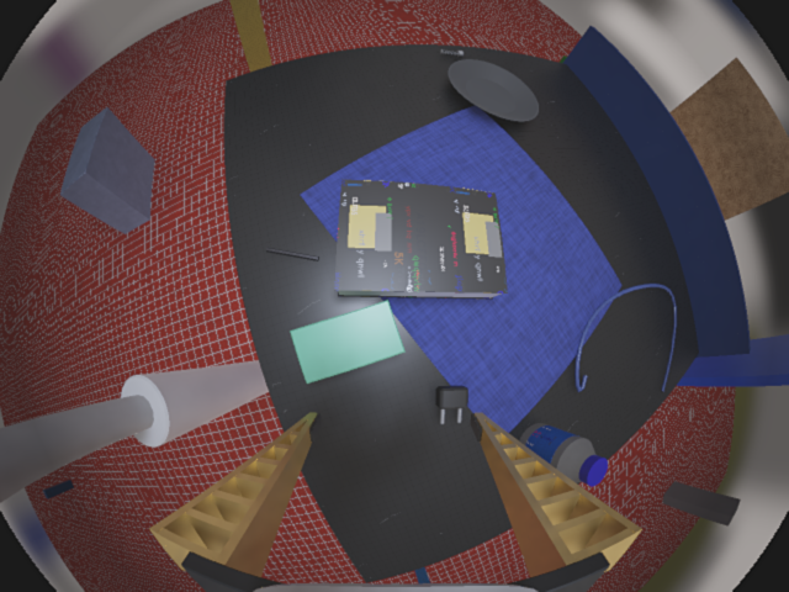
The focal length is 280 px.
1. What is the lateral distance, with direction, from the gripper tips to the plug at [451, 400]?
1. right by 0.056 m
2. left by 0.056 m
1
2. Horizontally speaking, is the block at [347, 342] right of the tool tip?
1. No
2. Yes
1
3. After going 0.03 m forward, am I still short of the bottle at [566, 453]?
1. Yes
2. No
1
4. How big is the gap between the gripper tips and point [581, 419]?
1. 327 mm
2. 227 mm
1
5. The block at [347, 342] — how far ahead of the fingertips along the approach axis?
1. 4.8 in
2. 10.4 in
1
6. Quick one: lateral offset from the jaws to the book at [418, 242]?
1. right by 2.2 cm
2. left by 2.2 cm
1
